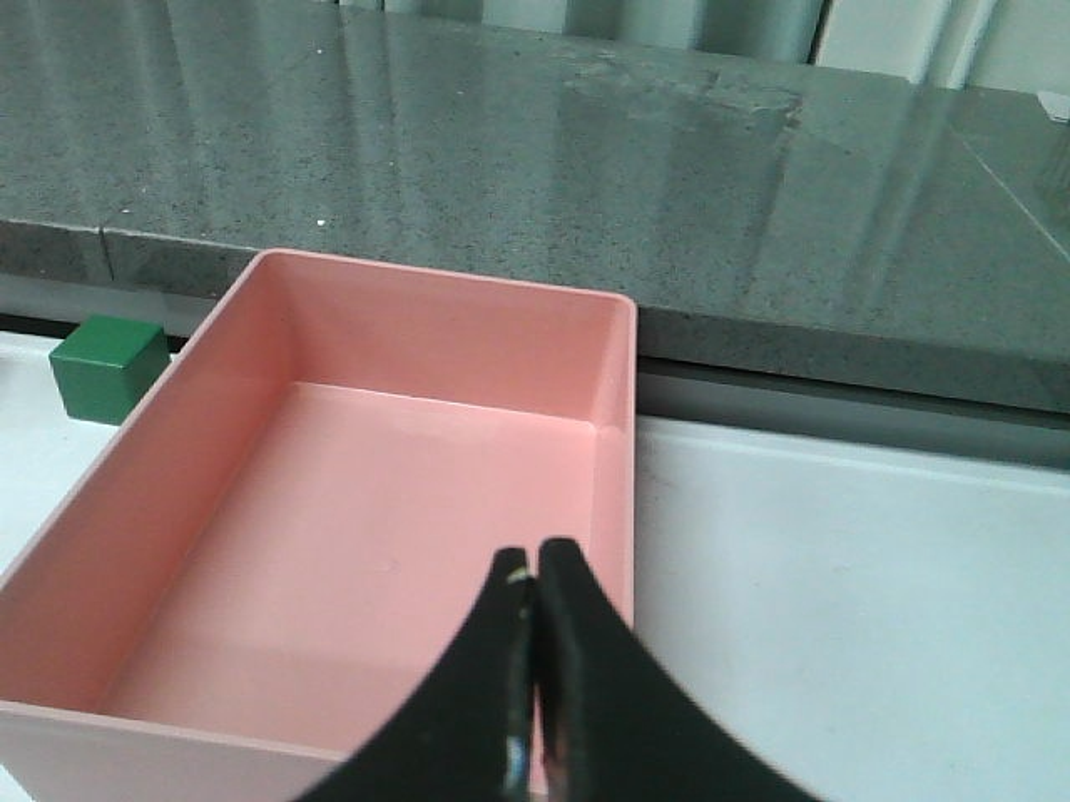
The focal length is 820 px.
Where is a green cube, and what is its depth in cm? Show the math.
Position in the image: (106, 366)
Edges: (100, 422), (115, 318)
Size in the image = sqrt((115 - 100)**2 + (422 - 318)**2) = 105 px
Real size ~ 6.7 cm
Depth = focal length * real size / size in the image = 820 * 6.7 / 105 = 52.3 cm
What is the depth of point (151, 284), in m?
0.557
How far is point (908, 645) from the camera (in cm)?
44.9
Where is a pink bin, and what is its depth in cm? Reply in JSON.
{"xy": [264, 560], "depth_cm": 44.5}
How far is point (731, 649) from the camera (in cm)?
43.5
